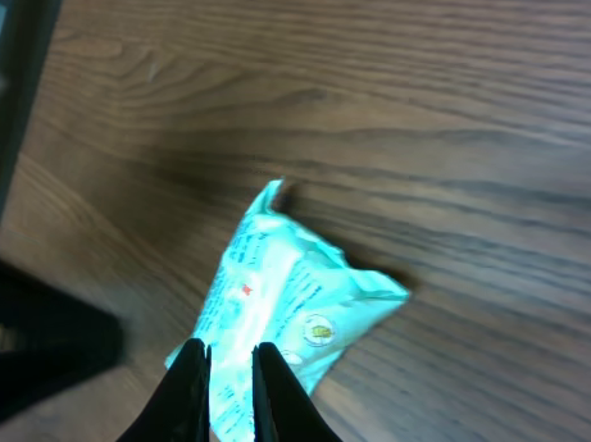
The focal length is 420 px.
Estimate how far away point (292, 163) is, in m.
0.206
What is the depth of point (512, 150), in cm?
14.8
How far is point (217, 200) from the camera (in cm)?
23.6
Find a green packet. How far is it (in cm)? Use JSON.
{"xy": [291, 299], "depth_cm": 15.9}
